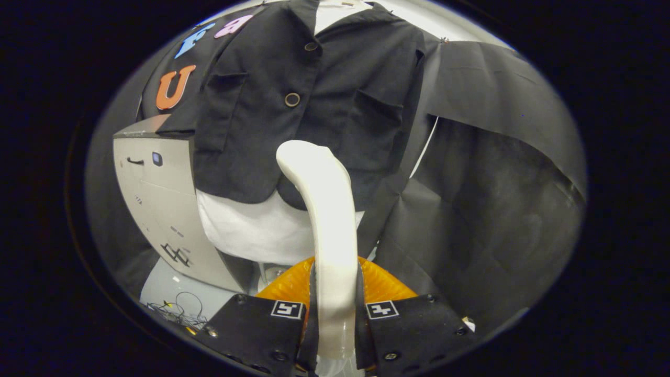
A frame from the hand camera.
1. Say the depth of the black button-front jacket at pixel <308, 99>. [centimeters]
22 cm
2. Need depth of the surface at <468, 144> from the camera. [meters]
0.54 m
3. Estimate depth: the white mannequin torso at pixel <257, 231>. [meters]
0.29 m
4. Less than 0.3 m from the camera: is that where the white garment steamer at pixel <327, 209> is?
Yes
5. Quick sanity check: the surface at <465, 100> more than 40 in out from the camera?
No
